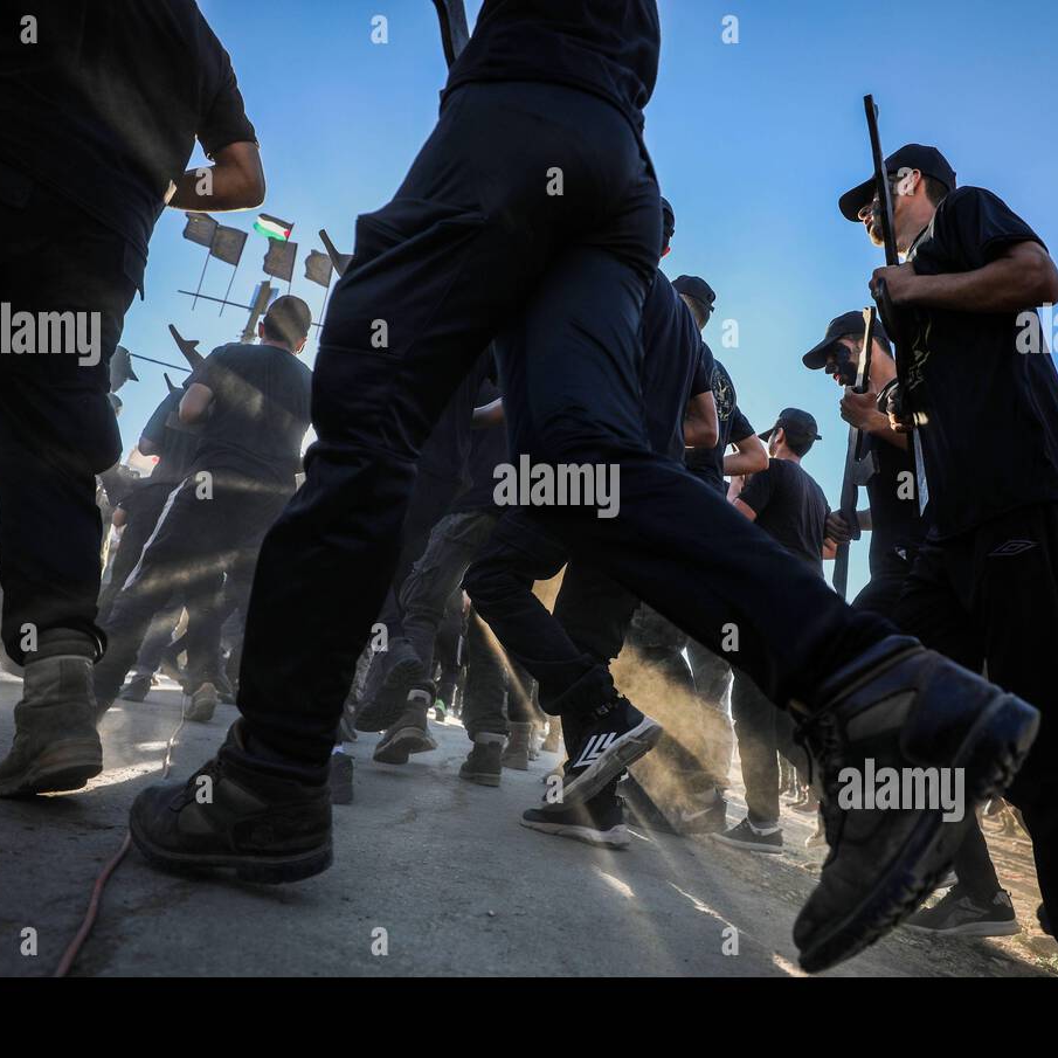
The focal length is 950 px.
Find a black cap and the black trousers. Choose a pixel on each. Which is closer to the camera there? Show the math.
Black cap: pixel (892, 168), depth: about 215.7 cm
Black trousers: pixel (552, 399), depth: about 119.2 cm
Compare the depths: 119.2 < 215.7
Closer to the camera: black trousers
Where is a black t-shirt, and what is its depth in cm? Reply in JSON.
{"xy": [988, 386], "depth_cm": 154.0}
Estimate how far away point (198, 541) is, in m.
2.977
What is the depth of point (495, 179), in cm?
118.0
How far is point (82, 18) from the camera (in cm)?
148.5
